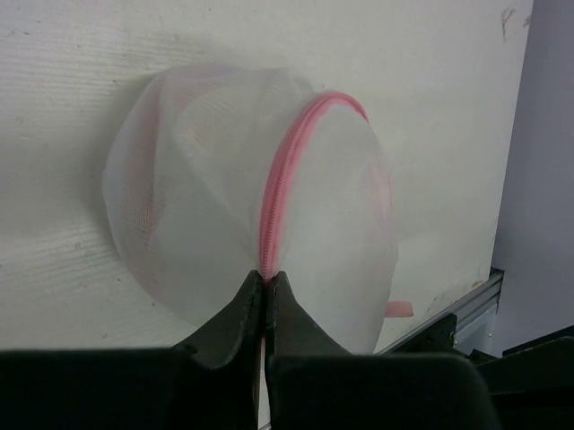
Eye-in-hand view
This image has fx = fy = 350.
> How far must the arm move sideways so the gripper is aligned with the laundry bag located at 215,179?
Left by 4.2 cm.
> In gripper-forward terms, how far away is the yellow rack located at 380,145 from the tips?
Not in frame.
